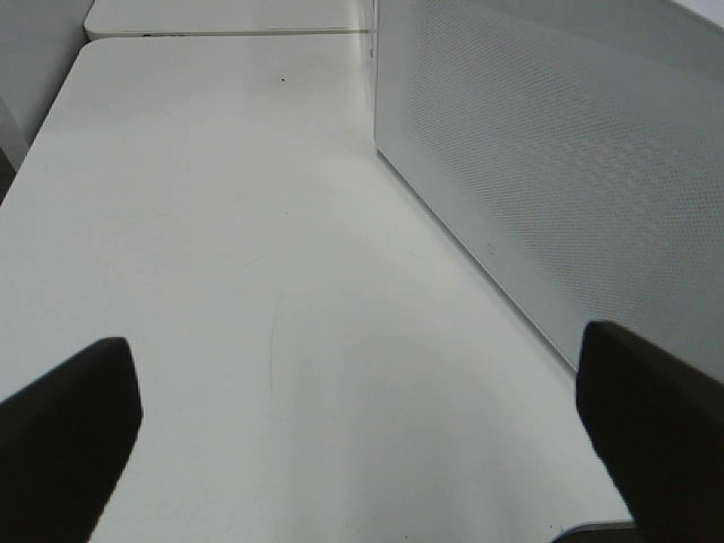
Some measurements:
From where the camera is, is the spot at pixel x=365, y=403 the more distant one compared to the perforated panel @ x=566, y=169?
Yes

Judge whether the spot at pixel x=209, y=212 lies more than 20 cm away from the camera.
Yes

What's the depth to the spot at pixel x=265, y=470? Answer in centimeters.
It's roughly 35.9 cm from the lens.

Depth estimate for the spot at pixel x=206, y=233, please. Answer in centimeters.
Estimated at 49.3 cm.

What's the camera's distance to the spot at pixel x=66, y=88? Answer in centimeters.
That's 63.6 cm.

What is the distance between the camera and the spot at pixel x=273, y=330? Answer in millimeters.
The camera is 427 mm from the spot at pixel x=273, y=330.

